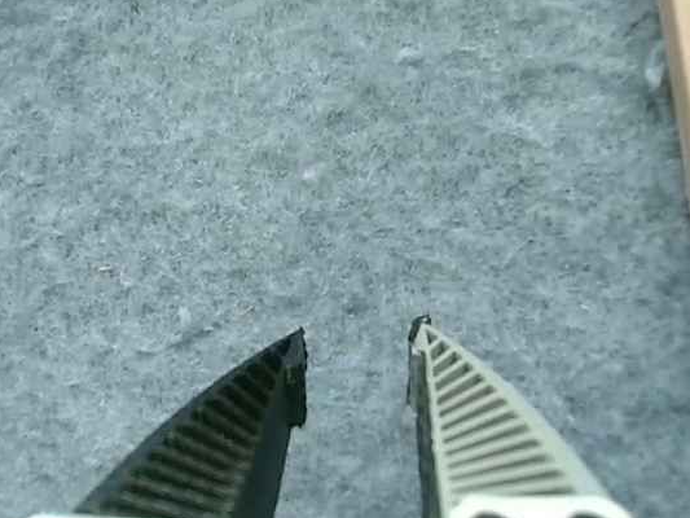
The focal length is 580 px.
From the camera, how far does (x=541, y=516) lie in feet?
0.227

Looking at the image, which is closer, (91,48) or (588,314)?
(588,314)

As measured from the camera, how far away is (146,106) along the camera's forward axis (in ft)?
0.527

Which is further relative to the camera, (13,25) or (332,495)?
(13,25)

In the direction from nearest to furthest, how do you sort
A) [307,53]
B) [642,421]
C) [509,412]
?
1. [509,412]
2. [642,421]
3. [307,53]

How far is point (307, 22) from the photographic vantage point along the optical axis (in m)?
0.153

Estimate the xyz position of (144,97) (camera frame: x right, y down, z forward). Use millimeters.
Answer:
(-55, -44, 161)

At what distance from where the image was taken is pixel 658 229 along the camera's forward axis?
133 millimetres

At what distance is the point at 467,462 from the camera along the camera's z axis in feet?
0.266

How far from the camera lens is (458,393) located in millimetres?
95

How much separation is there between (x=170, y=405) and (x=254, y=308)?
0.113 feet

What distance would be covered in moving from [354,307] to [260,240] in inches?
1.19

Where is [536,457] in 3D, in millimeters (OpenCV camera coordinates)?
(26, 27, 81)

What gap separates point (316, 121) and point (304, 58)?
0.017 m

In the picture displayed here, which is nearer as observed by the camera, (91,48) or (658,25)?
(658,25)

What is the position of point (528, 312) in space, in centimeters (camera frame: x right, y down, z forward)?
(4.3, 1.3, 13.8)

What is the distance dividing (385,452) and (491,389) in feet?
0.183

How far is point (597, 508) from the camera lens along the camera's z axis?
7.1 cm

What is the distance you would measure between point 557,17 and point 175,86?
99mm

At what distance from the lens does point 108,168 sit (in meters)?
0.162

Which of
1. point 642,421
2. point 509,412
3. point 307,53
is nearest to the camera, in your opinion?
point 509,412

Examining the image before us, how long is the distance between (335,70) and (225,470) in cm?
10.3

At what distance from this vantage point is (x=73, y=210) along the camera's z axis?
16.3 cm
